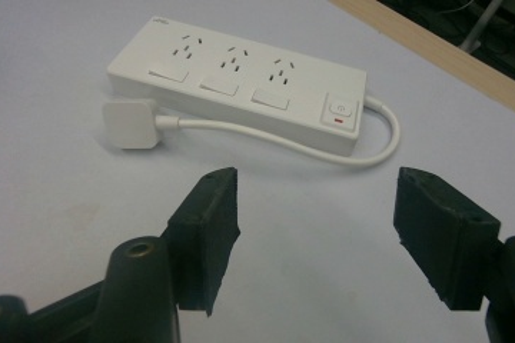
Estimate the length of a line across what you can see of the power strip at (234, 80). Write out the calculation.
True span ≈ 21.5 cm
Endpoints: (122, 50), (360, 115)
Span in the image = √((360 - 122)² + (115 - 50)²) = 247 px
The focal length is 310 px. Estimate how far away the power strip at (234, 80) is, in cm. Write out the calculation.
Distance from the camera = focal length · true span / span in the image = 310 · 21.5 / 247 = 27.0 cm
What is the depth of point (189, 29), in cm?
29.7
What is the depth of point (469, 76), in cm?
38.9
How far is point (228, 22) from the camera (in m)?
0.352
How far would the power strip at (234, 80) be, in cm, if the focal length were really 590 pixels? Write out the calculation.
Distance from the camera = focal length · true span / span in the image = 590 · 21.5 / 247 = 51.4 cm
